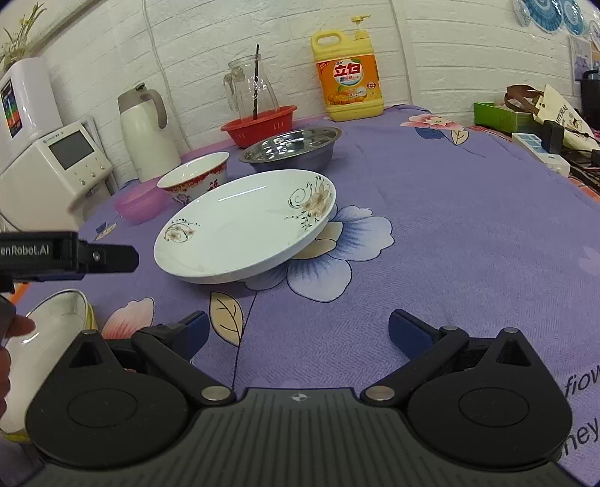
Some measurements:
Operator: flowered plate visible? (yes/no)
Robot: yes
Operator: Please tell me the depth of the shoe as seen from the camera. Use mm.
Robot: no shoe visible
